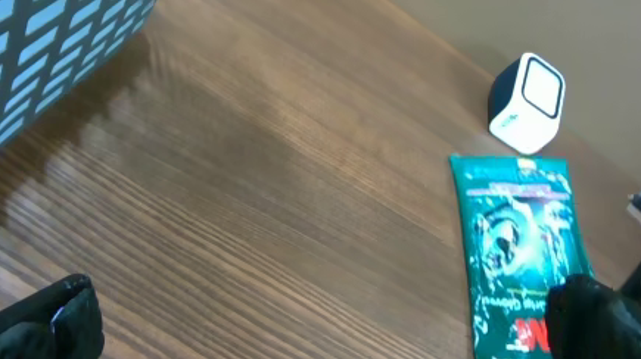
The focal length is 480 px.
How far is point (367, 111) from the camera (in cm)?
57.2
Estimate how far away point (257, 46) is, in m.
0.53
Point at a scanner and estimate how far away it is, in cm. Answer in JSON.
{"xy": [529, 103], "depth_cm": 66.3}
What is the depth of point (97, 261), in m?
0.32
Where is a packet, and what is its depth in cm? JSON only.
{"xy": [522, 249], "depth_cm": 53.3}
